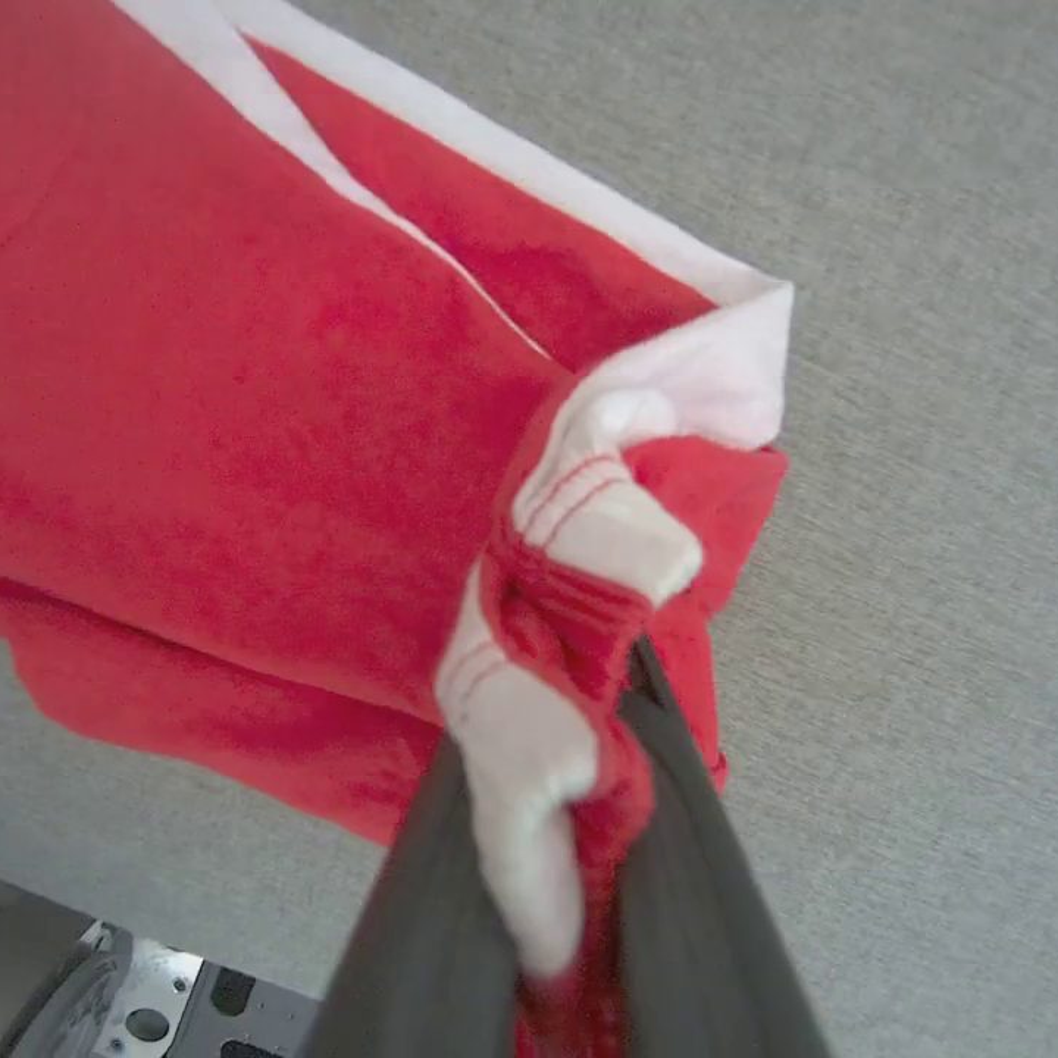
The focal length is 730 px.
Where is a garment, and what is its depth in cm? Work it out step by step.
Pixel: (266, 401)
Endpoints: (111, 739), (466, 109)
Size in pixels = √((466 - 111)² + (739 - 109)²) = 723 px
True size ≈ 16.9 cm
Distance from the camera = focal length · true size / size in pixels = 730 · 16.9 / 723 = 17.1 cm
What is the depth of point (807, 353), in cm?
16.8
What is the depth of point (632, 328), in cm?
15.9
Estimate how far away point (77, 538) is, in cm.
16.8
